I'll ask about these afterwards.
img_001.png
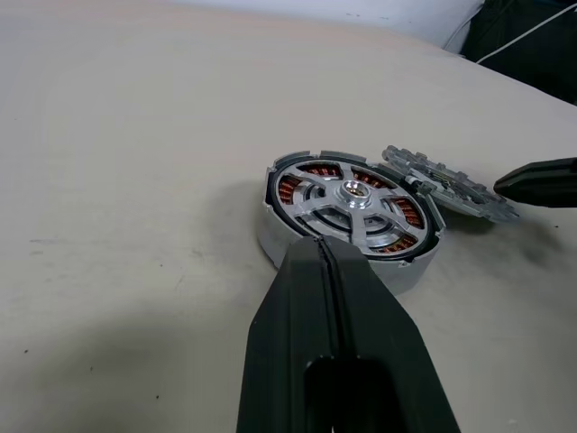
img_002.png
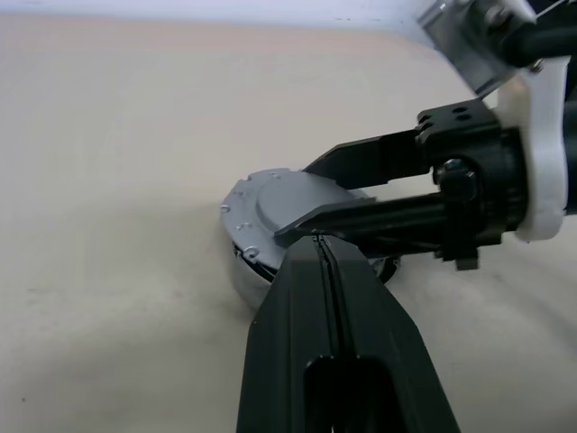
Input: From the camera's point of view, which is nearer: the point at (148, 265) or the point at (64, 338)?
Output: Of the point at (148, 265) and the point at (64, 338), nearest the camera position is the point at (64, 338).
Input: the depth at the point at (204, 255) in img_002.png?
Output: The distance between the camera and the point at (204, 255) in img_002.png comes out to 20.6 centimetres.
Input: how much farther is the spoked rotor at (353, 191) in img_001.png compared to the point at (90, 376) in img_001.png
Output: Compared with the point at (90, 376) in img_001.png, the spoked rotor at (353, 191) in img_001.png is farther from the lens by 5.8 centimetres.
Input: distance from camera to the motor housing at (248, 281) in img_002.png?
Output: In camera coordinates, the motor housing at (248, 281) in img_002.png has a depth of 16.7 centimetres.
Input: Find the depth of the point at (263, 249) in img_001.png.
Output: Measured from the camera, the point at (263, 249) in img_001.png is 17.9 centimetres away.
